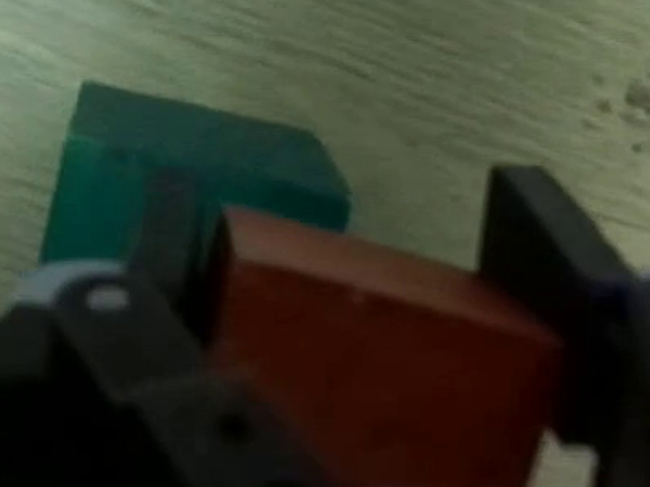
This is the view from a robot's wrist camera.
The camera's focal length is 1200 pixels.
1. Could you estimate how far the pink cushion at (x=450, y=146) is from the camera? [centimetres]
No pink cushion in view, so I can't say.
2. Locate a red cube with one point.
(x=378, y=358)
